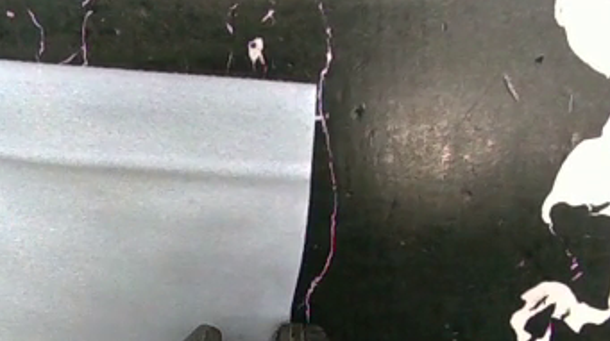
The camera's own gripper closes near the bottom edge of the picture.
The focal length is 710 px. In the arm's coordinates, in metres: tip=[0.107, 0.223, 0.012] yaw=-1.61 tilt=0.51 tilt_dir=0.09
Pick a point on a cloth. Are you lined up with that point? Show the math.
Cloth: at (2, 218)
Going straight down, the gripper lands at: (250, 333)
Gap right in the picture ≈ -0.050 m
Gap up in the picture ≈ 0.025 m
Picture right, in the arm's axes = (cos(yaw), sin(yaw)) = (cos(-1.61), sin(-1.61)) = (-0.039, -0.999)
Picture up, in the arm's axes = (-sin(yaw), cos(yaw)) = (0.999, -0.039)
Move = gap right × picture right + gap up × picture up = -0.050 × (-0.039, -0.999) + 0.025 × (0.999, -0.039) = (0.027, 0.049) m
Goal = tip + move = (0.107, 0.223) + (0.027, 0.049) = (0.134, 0.272) m
Length of the move = √(0.027² + 0.049²) = 0.056 m
Lined up (within 0.02 m)? 0.056 ≥ 0.02, so no
